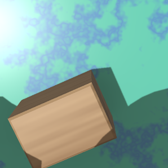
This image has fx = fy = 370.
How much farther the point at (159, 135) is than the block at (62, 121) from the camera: 3.1 cm.
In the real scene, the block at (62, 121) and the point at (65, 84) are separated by 2.2 cm, point to point.
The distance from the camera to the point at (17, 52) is 16.0 cm.
